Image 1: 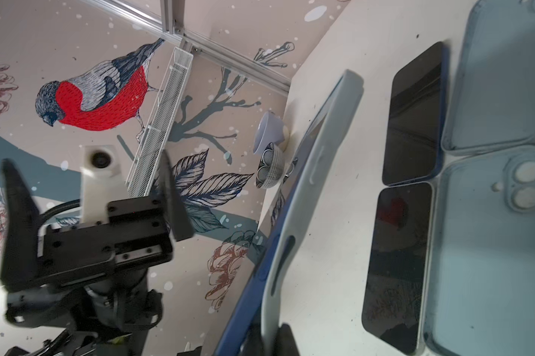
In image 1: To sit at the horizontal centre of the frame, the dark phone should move left.
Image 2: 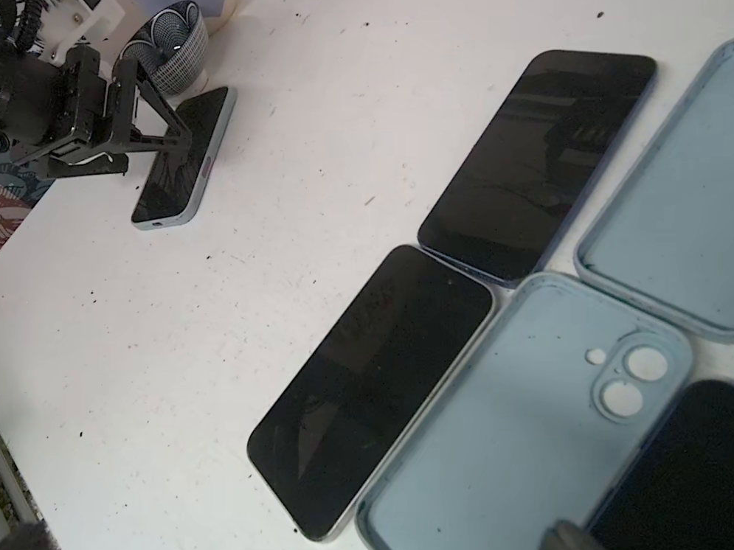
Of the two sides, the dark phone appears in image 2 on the right.
